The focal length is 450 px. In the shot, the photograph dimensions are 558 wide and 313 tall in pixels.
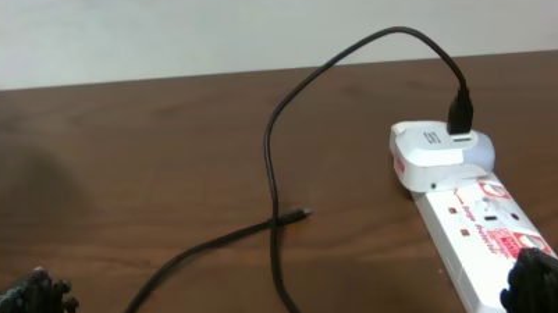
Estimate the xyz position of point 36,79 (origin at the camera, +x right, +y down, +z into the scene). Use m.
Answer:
(-0.333, -0.105, 0.606)

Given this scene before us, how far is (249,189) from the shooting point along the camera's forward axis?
1.295ft

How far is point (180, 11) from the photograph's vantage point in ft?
1.845

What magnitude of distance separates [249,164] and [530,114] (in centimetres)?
29.2

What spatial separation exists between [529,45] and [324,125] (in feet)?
1.074

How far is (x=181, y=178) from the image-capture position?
16.36 inches

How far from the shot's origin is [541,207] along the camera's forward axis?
34.9 cm

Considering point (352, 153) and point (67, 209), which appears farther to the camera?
point (352, 153)

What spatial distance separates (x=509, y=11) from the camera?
57.1 cm

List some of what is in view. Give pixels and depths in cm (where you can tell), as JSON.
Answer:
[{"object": "cable", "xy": [270, 170]}, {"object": "white adapter", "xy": [440, 152], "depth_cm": 32.9}]

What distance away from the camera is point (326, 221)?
0.354 metres

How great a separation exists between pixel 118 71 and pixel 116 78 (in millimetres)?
11

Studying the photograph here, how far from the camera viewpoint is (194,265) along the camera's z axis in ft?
1.068

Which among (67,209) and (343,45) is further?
(343,45)

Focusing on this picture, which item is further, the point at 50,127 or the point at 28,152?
the point at 50,127

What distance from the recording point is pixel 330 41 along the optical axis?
0.590 meters

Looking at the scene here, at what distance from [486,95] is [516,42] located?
5.59 inches

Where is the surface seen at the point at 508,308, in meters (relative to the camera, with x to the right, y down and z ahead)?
(0.049, 0.032, 0.098)
